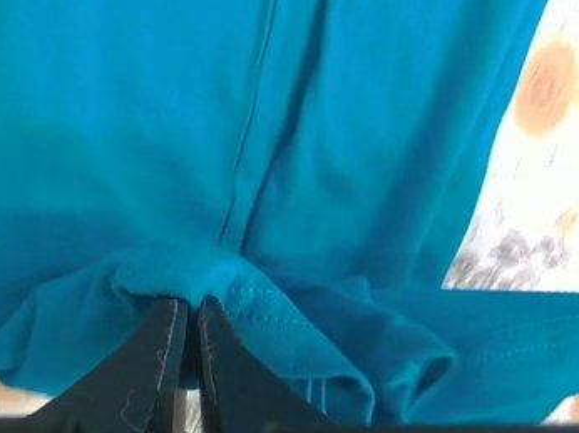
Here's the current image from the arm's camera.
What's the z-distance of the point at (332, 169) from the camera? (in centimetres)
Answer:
24.8
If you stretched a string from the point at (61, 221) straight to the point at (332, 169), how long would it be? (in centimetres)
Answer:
10.4
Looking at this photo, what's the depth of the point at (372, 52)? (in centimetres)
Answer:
24.8
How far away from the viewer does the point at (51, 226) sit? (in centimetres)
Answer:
18.8
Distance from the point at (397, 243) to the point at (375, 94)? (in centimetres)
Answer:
6.0
